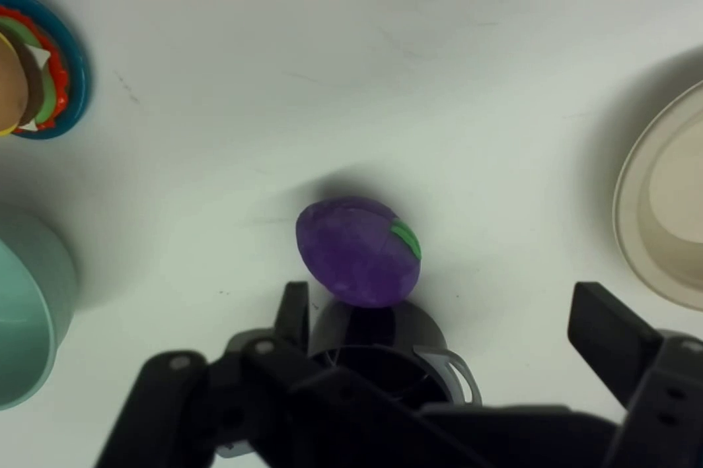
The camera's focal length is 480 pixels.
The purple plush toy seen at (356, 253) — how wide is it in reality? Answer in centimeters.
8.7 centimeters
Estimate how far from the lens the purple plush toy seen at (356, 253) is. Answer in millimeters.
307 millimeters
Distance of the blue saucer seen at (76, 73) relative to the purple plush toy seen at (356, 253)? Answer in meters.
0.225 meters
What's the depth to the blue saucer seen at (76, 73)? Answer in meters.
0.328 meters
